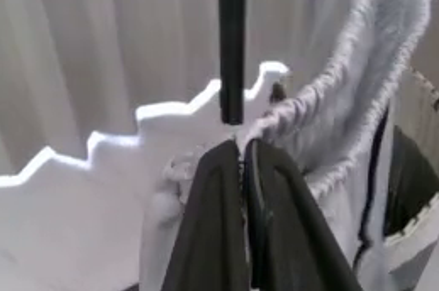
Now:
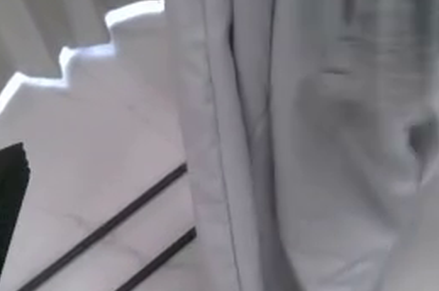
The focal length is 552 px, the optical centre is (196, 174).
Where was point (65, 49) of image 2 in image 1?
[94, 134]
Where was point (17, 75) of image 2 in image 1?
[46, 150]
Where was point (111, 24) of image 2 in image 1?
[140, 118]
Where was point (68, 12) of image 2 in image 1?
[105, 102]
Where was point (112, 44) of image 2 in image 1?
[138, 137]
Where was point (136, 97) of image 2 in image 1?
[148, 190]
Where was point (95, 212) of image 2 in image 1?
out of view
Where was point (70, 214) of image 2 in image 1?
[65, 289]
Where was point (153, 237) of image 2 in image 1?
out of view
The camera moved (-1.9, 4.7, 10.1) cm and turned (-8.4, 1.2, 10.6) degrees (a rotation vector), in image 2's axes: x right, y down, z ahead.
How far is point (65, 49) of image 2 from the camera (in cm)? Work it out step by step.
Same point in image 1: (94, 134)
Lens distortion: small
With the camera's turn undone = (94, 134) rotated by (8.4, -1.2, -10.6) degrees = (67, 73)
Parallax in y = 73 − 49 = 24 px
Pixels from centre = 73 − 174 = -101 px
Depth = (focal length × move down − pixels from centre × move ahead) / parallax = (552 × 4.7 − (-101) × 10.1) / 24 = (2594.4 − (-1020.1)) / 24 = 3614.5 / 24 = 150.6 cm
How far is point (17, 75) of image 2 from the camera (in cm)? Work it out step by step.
Same point in image 1: (46, 150)
Lens distortion: small
With the camera's turn undone = (46, 150) rotated by (8.4, -1.2, -10.6) degrees = (22, 98)
Parallax in y = 98 − 75 = 23 px
Pixels from centre = 98 − 174 = -76 px
Depth = (focal length × move down − pixels from centre × move ahead) / parallax = (552 × 4.7 − (-76) × 10.1) / 23 = (2594.4 − (-767.6)) / 23 = 3362 / 23 = 146.2 cm
